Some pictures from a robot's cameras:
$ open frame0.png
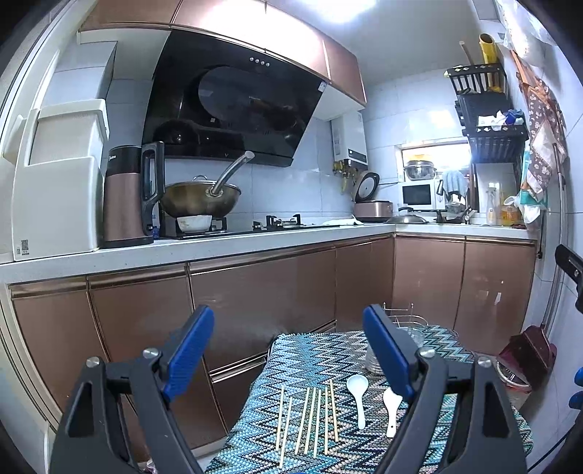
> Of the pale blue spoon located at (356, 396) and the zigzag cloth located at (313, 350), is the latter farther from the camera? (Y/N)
Y
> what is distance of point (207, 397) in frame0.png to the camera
It's about 53.6 cm away.
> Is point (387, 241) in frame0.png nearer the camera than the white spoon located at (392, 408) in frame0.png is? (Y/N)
N
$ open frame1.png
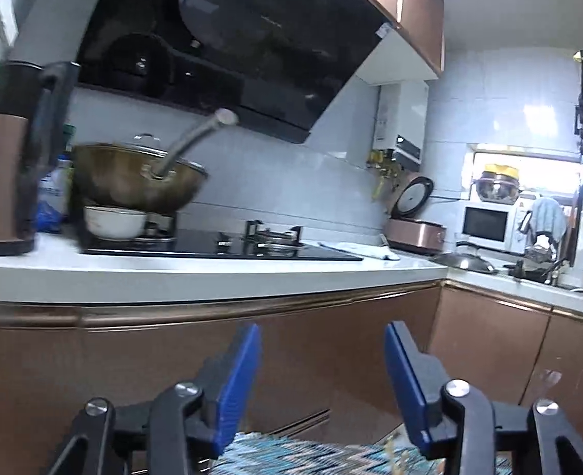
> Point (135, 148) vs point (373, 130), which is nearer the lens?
Point (135, 148).
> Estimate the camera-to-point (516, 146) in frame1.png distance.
136.4 cm or so.
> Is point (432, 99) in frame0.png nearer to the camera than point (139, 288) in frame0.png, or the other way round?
It's point (139, 288) in frame0.png.
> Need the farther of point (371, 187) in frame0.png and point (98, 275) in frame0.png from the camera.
I think point (371, 187) in frame0.png.
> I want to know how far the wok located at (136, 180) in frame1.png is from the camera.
Depth: 52.1 cm.
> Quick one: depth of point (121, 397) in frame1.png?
About 38.2 cm from the camera.
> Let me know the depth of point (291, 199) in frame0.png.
Roughly 144.8 cm.
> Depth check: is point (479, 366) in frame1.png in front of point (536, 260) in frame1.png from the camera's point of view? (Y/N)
Y
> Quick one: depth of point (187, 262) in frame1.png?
Approximately 49.9 cm.
